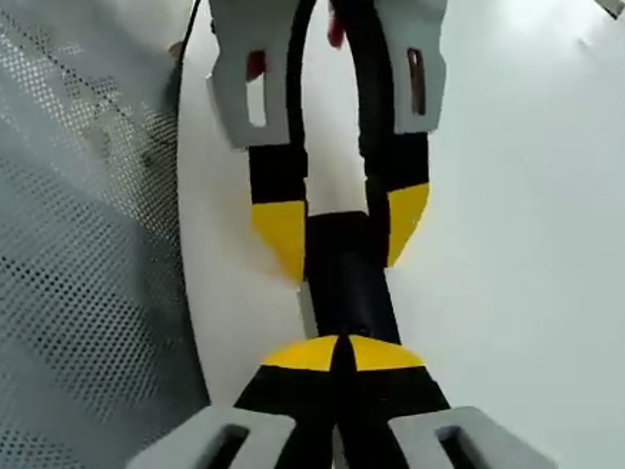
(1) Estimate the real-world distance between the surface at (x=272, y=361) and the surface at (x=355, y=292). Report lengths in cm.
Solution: roughly 6.4 centimeters
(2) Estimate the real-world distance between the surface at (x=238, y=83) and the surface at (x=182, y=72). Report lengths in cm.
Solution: roughly 17.4 centimeters
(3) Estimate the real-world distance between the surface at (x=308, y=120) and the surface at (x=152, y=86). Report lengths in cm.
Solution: roughly 12.8 centimeters
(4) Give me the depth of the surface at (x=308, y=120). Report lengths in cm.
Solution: roughly 19.6 centimeters
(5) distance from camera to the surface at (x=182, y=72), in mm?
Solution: roughly 217 millimeters
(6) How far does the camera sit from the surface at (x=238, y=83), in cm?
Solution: roughly 9.5 centimeters
